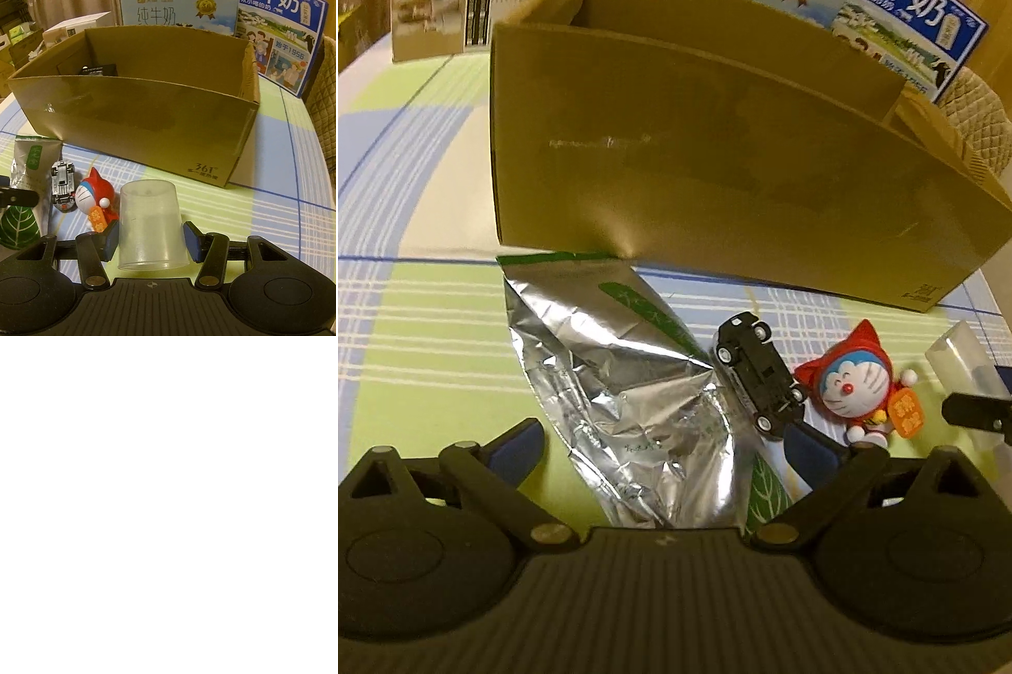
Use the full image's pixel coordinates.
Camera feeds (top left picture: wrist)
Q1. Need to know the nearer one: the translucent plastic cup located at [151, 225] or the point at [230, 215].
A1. the translucent plastic cup located at [151, 225]

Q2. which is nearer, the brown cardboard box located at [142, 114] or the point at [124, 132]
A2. the brown cardboard box located at [142, 114]

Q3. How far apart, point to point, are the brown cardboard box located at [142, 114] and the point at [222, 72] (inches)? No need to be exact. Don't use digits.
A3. nine inches

